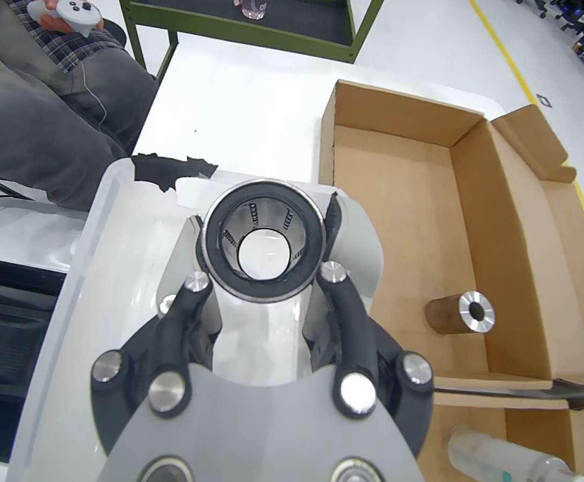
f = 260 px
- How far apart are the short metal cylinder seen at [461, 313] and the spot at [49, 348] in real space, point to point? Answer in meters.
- approx. 0.320 m
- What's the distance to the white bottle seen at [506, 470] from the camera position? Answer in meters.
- approx. 0.192 m
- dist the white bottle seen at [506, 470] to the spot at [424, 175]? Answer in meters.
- approx. 0.315 m
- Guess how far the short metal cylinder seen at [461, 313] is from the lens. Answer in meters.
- approx. 0.249 m
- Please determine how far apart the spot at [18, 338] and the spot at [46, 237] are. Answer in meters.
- approx. 0.211 m
